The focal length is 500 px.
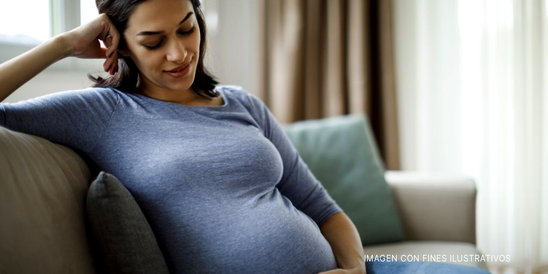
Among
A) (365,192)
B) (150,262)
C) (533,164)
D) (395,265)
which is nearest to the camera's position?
(150,262)

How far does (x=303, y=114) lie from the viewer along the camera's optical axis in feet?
9.35

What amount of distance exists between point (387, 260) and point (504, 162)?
62.3 inches

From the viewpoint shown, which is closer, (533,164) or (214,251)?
(214,251)

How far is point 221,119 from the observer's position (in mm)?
1287

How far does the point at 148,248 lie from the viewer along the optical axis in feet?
3.34

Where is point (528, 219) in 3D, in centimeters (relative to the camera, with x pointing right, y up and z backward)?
(131, -43, -255)

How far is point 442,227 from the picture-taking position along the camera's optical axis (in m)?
1.89

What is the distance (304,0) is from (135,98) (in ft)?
5.66

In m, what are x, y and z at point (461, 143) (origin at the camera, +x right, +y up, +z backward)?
(1.03, -0.04, -2.73)

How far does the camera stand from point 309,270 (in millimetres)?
1151

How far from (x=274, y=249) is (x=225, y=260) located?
0.11 meters

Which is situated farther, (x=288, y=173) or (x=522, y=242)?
(x=522, y=242)

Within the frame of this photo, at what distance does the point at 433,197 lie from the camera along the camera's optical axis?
6.27ft

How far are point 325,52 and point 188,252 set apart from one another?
196 cm

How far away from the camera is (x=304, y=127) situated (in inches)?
78.8

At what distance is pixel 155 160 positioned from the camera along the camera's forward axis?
3.65ft

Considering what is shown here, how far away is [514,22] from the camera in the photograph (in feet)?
8.05

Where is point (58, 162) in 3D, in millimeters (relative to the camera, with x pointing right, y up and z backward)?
(-452, -53, -1044)

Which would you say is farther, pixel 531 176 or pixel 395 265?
pixel 531 176

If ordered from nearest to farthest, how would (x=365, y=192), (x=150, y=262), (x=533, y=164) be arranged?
(x=150, y=262)
(x=365, y=192)
(x=533, y=164)

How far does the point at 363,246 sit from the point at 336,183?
260 mm

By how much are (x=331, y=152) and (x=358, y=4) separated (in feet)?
3.73
